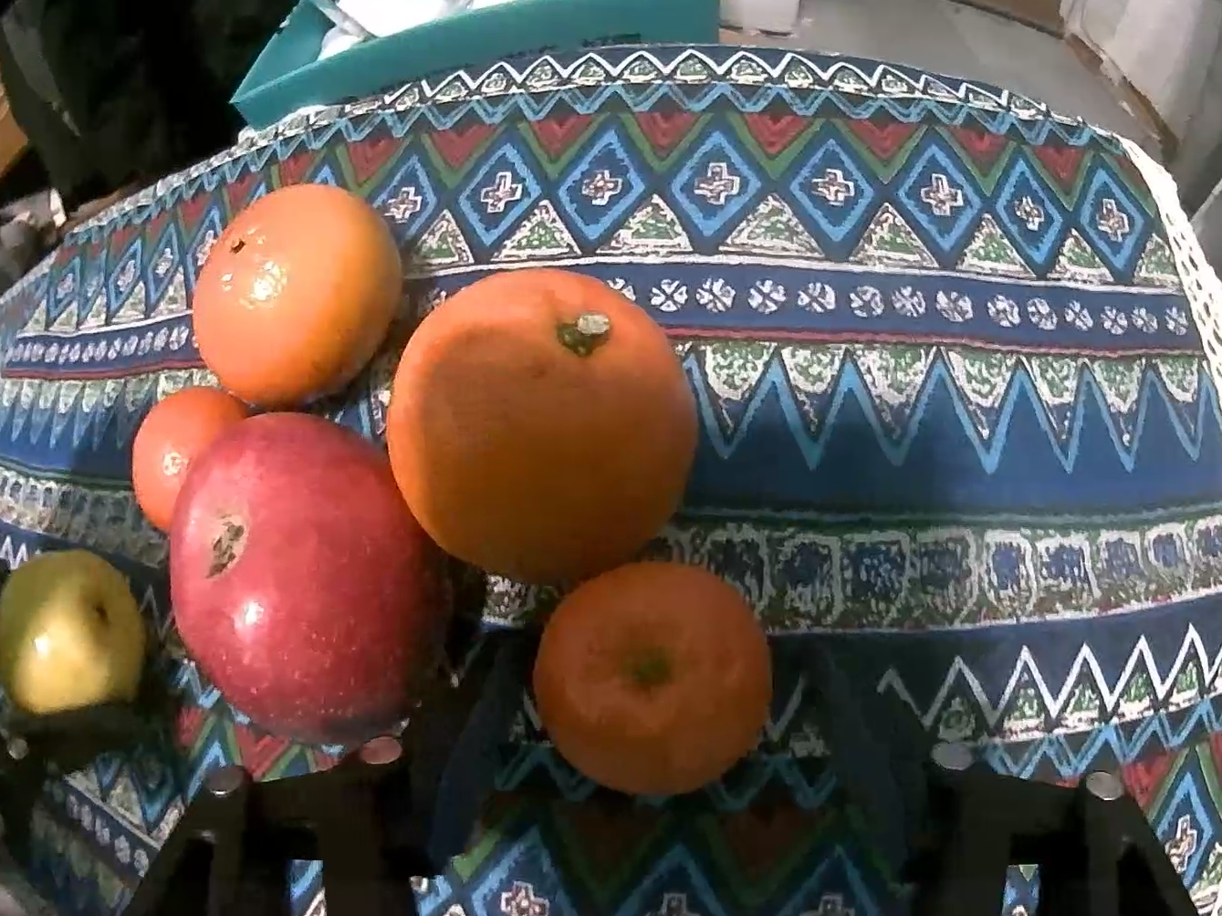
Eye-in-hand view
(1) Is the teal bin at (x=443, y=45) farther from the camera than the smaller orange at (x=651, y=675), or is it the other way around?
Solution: The teal bin, by depth.
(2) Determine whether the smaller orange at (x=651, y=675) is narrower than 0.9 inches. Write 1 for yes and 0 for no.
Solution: 0
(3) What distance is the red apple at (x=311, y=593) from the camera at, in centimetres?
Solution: Its depth is about 8.5 centimetres.
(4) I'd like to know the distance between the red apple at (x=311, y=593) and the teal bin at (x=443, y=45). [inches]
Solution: I get 13.9 inches.
